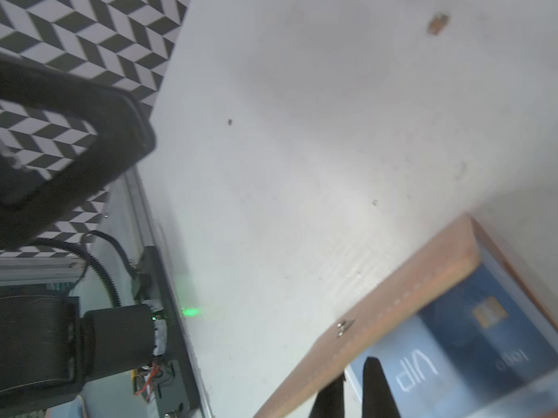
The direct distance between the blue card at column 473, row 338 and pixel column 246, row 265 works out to 16.2 cm.
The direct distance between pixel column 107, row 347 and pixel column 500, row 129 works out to 33.5 cm.
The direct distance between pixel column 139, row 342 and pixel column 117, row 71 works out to 33.8 cm.
